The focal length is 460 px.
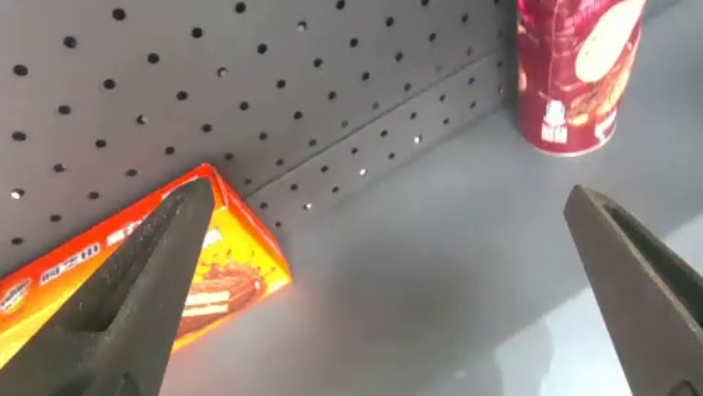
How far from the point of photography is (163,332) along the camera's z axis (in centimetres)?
9.4

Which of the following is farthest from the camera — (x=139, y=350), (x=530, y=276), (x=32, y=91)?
(x=530, y=276)

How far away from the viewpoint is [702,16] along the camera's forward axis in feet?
1.295

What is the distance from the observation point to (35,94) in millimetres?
217

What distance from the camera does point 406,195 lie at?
1.150 feet

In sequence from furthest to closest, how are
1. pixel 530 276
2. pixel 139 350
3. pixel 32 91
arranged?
pixel 530 276, pixel 32 91, pixel 139 350

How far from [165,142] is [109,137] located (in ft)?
0.094

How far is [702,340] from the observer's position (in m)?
0.073

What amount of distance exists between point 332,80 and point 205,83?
7.7 cm

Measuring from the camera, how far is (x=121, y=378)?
0.077m

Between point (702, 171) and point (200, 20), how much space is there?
12.61 inches

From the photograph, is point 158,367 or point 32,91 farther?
point 32,91

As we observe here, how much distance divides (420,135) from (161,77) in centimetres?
18.8

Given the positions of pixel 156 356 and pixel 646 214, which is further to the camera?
pixel 646 214

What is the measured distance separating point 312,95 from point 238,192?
0.081 metres

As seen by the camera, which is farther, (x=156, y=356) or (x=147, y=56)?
(x=147, y=56)

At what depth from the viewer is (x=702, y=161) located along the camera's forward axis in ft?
1.012

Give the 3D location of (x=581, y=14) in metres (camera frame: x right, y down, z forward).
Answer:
(0.120, -0.095, 0.246)

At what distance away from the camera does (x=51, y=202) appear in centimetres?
25.4

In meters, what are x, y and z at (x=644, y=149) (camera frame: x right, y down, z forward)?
(0.206, -0.034, 0.325)

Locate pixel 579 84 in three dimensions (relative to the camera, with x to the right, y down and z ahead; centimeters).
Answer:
(13.6, -6.8, 28.1)

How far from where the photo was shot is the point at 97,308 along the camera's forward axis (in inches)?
3.19

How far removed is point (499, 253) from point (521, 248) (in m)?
0.015
